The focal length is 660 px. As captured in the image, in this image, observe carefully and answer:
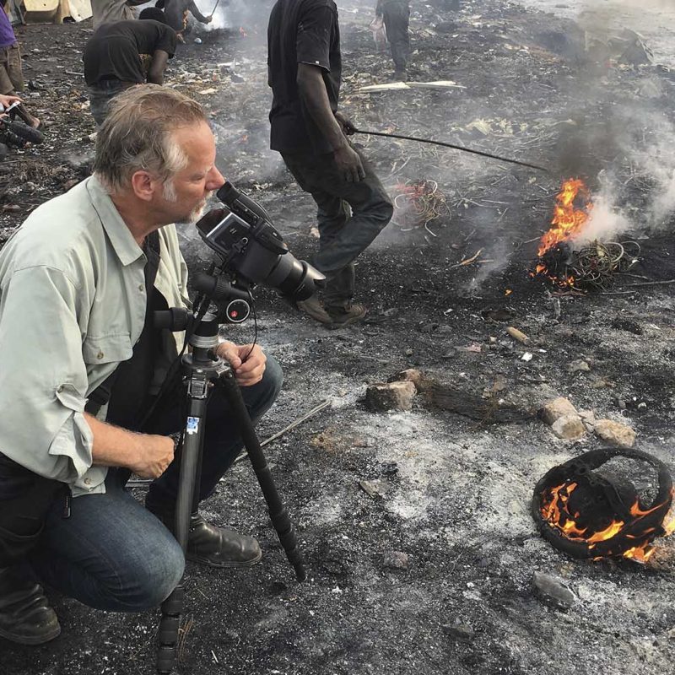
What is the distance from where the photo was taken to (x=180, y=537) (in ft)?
7.55

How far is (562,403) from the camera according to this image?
3.69m

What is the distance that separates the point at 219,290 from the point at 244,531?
4.42ft

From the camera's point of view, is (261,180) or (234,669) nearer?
(234,669)

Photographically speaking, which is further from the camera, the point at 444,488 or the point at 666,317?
the point at 666,317

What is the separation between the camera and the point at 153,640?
8.14ft

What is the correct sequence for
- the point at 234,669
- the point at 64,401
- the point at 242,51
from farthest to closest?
the point at 242,51 > the point at 234,669 > the point at 64,401

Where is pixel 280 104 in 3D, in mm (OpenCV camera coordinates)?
(-391, -1601, 4555)

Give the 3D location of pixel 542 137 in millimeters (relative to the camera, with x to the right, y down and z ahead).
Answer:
(2579, -2515, 8328)

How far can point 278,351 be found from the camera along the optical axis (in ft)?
14.6

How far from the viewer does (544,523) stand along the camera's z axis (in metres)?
2.96

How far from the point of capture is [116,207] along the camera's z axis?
2164mm

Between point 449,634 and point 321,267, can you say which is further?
point 321,267

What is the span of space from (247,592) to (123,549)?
0.79 metres

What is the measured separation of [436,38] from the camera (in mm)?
13406

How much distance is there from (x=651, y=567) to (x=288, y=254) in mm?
2010

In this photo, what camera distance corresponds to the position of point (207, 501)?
317 centimetres

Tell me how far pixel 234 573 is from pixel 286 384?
4.81 ft

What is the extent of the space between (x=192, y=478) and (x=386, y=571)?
99 centimetres

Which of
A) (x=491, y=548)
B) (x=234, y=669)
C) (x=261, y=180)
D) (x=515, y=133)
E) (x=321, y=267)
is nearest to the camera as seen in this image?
(x=234, y=669)

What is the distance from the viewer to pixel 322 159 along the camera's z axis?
14.6 feet

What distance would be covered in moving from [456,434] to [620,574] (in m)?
1.08

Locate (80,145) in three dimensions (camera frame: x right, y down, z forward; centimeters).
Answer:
(-316, -236, 816)
